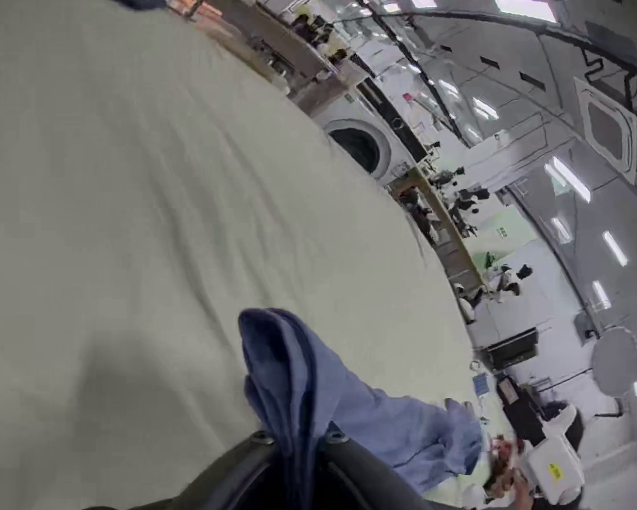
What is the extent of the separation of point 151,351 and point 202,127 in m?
0.308

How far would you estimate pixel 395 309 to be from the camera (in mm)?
528

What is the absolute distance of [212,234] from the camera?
0.823 ft

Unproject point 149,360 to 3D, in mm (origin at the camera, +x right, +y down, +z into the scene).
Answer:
(-112, 67, 147)

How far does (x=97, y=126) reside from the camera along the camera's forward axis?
0.636 feet

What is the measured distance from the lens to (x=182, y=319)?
0.183 metres

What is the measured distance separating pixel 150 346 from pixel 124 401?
43 millimetres

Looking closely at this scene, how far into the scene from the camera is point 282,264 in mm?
314

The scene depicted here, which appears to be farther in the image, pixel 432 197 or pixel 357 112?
pixel 432 197

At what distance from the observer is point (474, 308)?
449.7 cm

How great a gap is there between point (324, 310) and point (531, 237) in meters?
5.646

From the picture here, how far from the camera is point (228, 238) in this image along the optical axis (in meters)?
0.267

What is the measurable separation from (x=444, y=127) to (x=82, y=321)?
8.832 metres

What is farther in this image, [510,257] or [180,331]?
[510,257]

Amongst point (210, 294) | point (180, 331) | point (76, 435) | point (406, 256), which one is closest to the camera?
point (76, 435)

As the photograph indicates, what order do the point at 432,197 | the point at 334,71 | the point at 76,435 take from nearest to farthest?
the point at 76,435, the point at 334,71, the point at 432,197

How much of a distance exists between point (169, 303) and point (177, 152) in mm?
185

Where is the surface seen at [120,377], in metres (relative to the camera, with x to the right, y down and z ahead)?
(-0.122, 0.071, 0.126)

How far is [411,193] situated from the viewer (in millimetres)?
5351

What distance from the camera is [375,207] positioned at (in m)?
0.838

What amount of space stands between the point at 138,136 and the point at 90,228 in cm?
13.4

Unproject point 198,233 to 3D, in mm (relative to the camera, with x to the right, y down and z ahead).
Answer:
(-111, -23, 238)

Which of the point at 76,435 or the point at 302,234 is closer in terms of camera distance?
the point at 76,435
